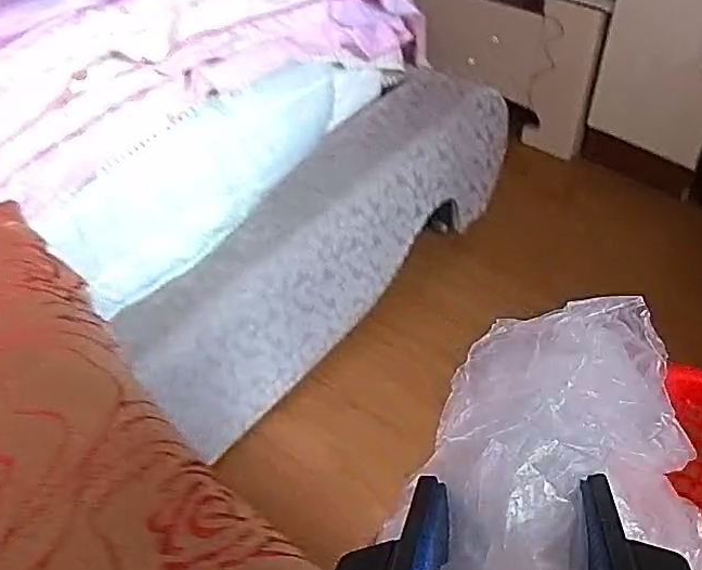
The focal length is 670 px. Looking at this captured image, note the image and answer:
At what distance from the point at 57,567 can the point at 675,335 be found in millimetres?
1098

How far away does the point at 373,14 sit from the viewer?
990mm

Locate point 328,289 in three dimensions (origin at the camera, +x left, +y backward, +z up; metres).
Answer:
(0.032, -0.960, -0.007)

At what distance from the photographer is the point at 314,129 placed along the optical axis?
3.092 ft

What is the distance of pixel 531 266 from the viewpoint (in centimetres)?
121.6

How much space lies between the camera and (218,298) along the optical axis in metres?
0.798

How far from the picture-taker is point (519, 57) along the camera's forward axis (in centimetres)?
147.4

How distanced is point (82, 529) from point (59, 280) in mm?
154

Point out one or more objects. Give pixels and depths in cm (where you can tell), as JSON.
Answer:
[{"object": "orange bedspread", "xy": [74, 483], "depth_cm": 20.2}, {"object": "crumpled clear plastic bag", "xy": [550, 483]}]

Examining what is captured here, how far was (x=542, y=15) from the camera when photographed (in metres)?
1.376

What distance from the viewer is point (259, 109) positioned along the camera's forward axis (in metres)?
0.838

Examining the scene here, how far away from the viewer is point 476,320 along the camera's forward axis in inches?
43.47

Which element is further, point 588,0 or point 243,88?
point 588,0

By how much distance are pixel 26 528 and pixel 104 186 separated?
22.62 inches

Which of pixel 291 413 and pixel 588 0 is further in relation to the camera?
pixel 588 0

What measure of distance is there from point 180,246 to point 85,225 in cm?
14.0

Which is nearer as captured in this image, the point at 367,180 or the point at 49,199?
the point at 49,199

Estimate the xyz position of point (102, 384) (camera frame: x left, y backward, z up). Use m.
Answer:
(0.096, -0.240, -0.035)
